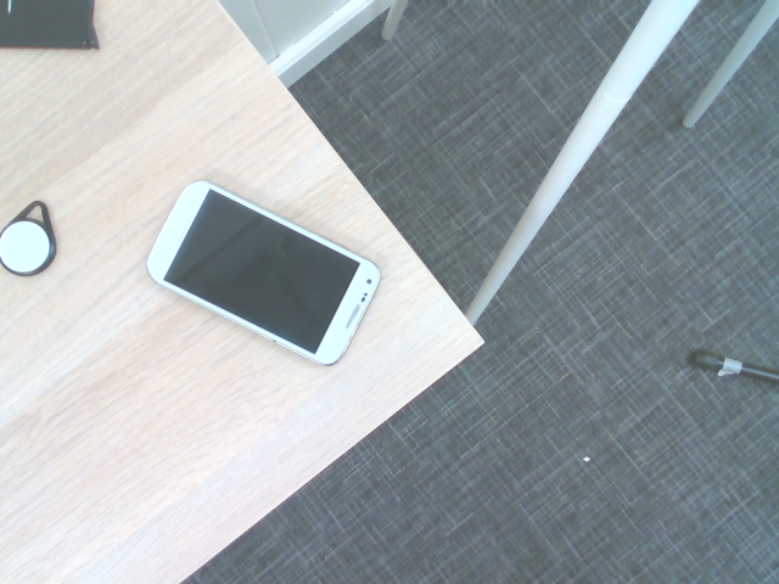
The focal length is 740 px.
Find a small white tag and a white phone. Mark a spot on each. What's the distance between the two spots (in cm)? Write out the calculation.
Small white tag: pixel (26, 240), depth: about 43.9 cm
White phone: pixel (262, 271), depth: about 43.4 cm
Offset in the image plane: about 14.1 cm
Depth offset = 43.9 - 43.4 = 0.5 cm
Straight-line distance = sqrt(offset in the image plane^2 + depth offset^2) = sqrt(14.1^2 + 0.5^2) = 14.1 cm
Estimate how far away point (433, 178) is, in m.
1.173
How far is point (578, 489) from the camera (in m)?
1.131
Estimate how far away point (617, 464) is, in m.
1.133
